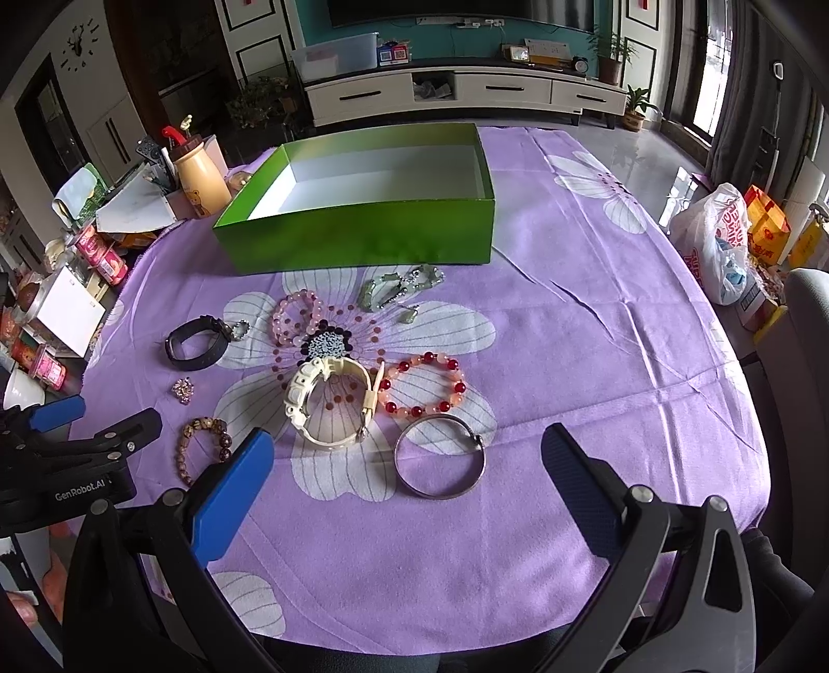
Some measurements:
Looking at the cream watch near column 320, row 367, how wide is it?
A: 0.033 metres
B: 0.060 metres
Answer: B
Need to know the nearer one: the cream watch near column 320, row 367 or the black watch near column 226, row 333.
A: the black watch
B: the cream watch
Answer: B
how far is the cloth near column 585, row 325 from the green box near column 375, row 208 in real life
A: 0.111 metres
B: 0.205 metres
Answer: B
